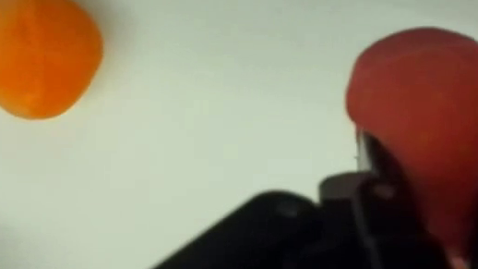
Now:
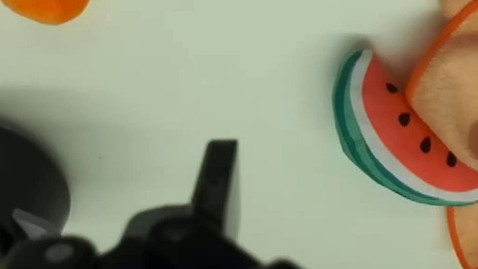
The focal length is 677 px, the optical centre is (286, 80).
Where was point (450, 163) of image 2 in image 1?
out of view
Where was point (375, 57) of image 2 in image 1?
hidden
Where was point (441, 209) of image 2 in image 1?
out of view
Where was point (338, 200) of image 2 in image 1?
out of view
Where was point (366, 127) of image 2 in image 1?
out of view
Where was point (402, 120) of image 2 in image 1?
out of view
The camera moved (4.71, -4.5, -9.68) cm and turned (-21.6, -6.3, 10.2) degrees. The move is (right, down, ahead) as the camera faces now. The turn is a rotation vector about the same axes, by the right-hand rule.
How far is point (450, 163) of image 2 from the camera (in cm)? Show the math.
In image 1: out of view, so can't triangulate
Depth ≈ 42.3 cm
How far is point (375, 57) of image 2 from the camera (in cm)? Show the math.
In image 1: hidden, so can't triangulate
Depth ≈ 41.8 cm
